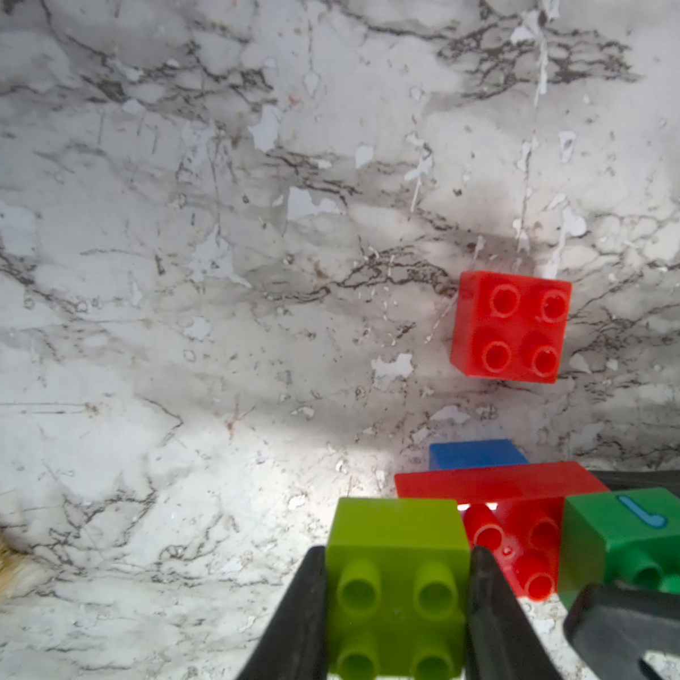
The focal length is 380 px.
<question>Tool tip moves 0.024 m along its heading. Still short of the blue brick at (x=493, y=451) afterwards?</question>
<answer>Yes.</answer>
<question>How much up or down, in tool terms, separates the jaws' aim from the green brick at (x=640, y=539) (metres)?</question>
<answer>Up 0.008 m.</answer>
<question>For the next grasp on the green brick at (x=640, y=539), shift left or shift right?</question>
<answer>Right.</answer>
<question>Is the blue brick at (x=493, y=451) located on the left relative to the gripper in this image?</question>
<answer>No.</answer>
